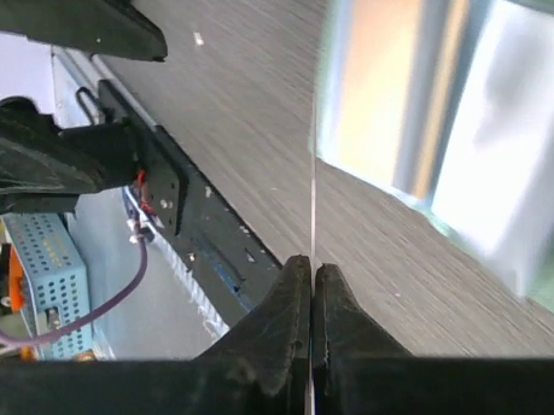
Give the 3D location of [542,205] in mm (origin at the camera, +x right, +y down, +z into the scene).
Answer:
(93, -1, 174)

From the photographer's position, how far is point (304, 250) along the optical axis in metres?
0.330

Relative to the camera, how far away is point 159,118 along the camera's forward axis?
0.479 m

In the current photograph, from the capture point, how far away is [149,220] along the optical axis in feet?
1.827

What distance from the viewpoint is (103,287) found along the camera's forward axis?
797mm

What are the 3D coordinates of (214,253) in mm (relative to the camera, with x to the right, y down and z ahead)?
(-51, 39, 441)

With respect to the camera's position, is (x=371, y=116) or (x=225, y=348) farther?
(x=371, y=116)

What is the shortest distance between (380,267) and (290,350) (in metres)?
0.198

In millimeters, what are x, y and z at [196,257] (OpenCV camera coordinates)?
(-70, 44, 465)

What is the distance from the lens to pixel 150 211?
535 millimetres

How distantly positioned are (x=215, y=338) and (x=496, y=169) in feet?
1.137

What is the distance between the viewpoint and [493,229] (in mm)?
192

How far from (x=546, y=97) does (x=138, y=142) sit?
40.3cm

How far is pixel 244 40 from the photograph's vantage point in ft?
1.091

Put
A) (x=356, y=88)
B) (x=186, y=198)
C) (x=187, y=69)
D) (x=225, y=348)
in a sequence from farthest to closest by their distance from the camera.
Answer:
(x=186, y=198) > (x=187, y=69) > (x=356, y=88) > (x=225, y=348)

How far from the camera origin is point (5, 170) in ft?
0.570

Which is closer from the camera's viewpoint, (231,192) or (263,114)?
(263,114)

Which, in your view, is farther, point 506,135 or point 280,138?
point 280,138

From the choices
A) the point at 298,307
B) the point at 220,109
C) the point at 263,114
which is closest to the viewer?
the point at 298,307

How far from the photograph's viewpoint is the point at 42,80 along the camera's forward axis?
0.753 m

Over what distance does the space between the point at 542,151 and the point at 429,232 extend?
0.076 metres

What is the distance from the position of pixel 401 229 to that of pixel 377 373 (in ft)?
0.744

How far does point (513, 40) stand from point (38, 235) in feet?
2.774
